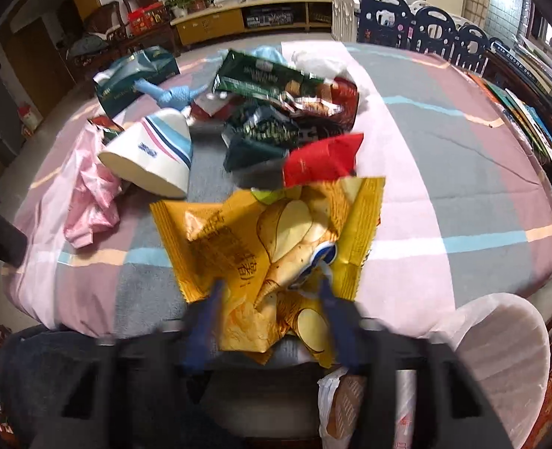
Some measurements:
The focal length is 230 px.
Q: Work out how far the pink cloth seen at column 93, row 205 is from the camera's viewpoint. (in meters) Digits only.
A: 0.176
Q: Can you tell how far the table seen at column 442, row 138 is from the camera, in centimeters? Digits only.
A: 21.5
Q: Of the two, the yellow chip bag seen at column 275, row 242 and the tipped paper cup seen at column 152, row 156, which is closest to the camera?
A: yellow chip bag
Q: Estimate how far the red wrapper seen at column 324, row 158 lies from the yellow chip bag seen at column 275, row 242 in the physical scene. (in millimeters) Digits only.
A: 76
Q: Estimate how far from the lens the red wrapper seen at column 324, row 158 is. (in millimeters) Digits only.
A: 151
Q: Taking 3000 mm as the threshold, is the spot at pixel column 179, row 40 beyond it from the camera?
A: Nope
